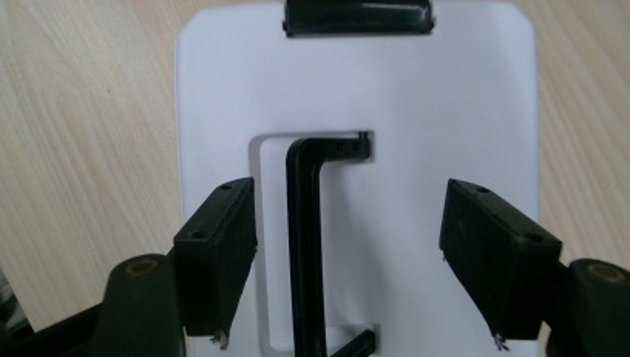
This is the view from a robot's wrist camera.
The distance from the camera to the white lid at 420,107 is 0.157 metres.
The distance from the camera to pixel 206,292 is 0.071 metres.
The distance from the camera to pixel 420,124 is 0.158 metres.
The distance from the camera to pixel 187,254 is 0.068 metres.
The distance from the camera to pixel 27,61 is 0.176 metres.
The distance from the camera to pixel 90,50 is 0.177 metres.
